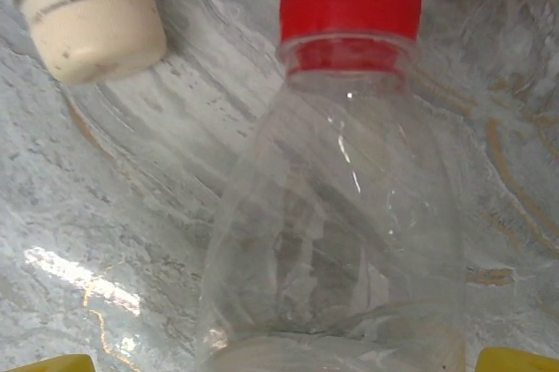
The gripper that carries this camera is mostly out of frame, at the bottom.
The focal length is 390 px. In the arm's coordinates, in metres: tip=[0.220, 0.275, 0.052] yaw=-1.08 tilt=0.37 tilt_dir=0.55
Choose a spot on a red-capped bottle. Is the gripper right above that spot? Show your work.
Red-capped bottle: pixel (283, 284)
Where the gripper would land: (286, 370)
Offset right in the picture ≈ -0.001 m
Offset up in the picture ≈ 0.014 m
Picture right, in the arm's axes = (cos(yaw), sin(yaw)) = (cos(-1.08), sin(-1.08)) = (0.471, -0.882)
Picture up, in the arm's axes = (-sin(yaw), cos(yaw)) = (0.882, 0.471)
Move = offset right · picture right + offset up · picture up = -0.001 · (0.471, -0.882) + 0.014 · (0.882, 0.471) = (0.012, 0.007) m
Target = tip + move = (0.220, 0.275) + (0.012, 0.007) = (0.232, 0.282) m
Distance to move = √(0.012² + 0.007²) = 0.014 m
Lined up (within 0.02 m)? 0.014 < 0.02, so yes
